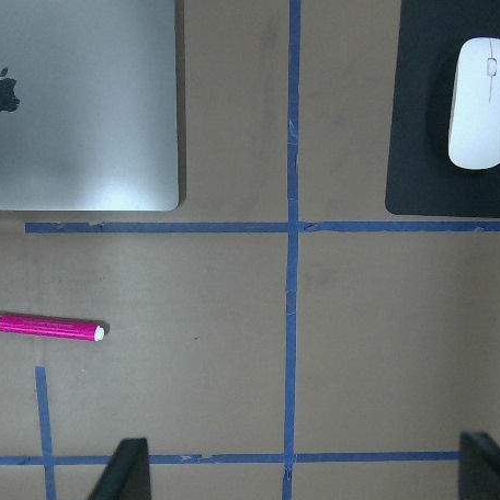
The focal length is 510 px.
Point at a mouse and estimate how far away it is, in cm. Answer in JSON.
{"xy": [484, 101], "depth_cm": 44.6}
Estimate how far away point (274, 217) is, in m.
0.48
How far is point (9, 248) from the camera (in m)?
0.48
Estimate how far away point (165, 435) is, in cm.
52.2
